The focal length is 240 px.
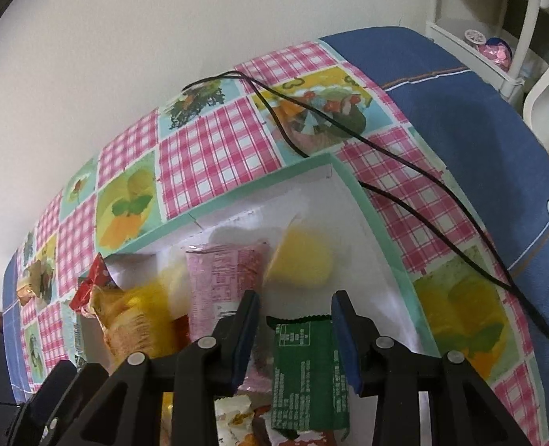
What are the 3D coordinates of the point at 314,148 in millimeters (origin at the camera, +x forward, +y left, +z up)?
(206, -34, 66)

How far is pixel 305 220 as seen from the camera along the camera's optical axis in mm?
182

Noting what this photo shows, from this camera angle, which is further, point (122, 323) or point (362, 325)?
point (122, 323)

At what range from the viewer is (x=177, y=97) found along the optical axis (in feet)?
0.97

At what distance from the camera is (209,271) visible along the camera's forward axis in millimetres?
152

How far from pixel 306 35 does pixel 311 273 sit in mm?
345

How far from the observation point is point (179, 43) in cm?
24.6

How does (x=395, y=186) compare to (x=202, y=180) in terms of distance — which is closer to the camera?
(x=395, y=186)

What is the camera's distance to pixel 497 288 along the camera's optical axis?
123mm

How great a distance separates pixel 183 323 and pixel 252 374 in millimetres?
59

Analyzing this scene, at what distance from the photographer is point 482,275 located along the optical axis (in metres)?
0.13

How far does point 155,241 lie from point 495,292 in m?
0.28

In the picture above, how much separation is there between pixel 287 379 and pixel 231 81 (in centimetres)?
32.2

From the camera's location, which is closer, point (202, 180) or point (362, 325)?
point (362, 325)

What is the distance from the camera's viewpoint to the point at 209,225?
0.20m

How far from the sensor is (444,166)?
0.563 feet

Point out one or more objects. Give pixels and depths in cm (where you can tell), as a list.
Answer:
- black cable [393,156]
- dark green packet [308,373]: 11.1 cm
- box [367,207]: 15.1 cm

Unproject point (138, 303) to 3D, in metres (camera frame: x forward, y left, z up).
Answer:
(0.136, 0.090, -0.051)
